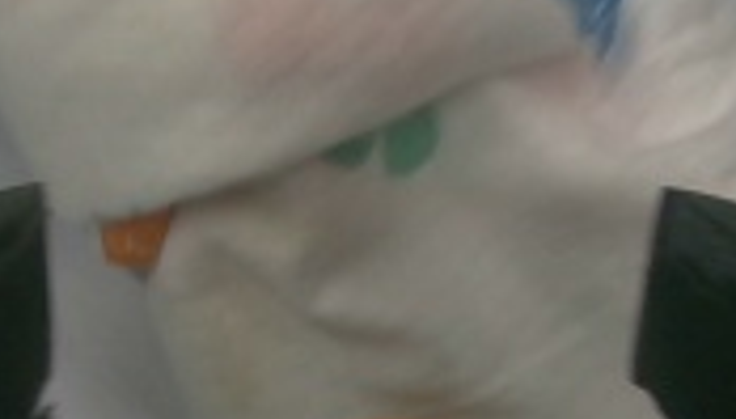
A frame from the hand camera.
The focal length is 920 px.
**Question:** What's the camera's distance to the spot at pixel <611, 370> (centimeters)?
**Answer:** Estimated at 13.2 centimeters.

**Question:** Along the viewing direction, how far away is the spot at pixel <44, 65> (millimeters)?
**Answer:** About 115 millimeters.

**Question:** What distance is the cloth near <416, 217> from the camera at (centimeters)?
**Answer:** Its depth is about 12.6 centimeters.

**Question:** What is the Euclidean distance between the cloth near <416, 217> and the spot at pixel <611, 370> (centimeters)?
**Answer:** Approximately 3.5 centimeters.

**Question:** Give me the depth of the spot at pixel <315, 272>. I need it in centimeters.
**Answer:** The depth is 12.3 centimeters.

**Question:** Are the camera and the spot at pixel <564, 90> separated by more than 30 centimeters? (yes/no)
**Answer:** No

